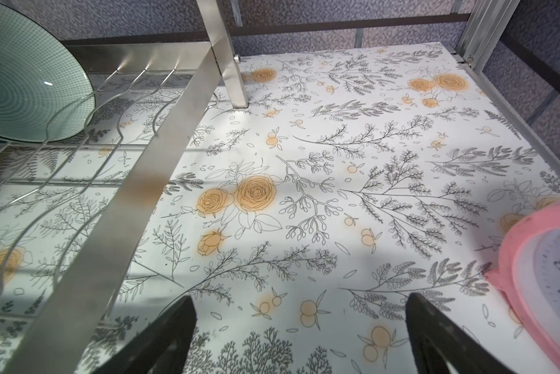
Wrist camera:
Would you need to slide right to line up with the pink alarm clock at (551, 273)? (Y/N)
Y
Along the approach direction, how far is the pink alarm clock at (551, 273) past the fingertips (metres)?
approximately 0.025 m
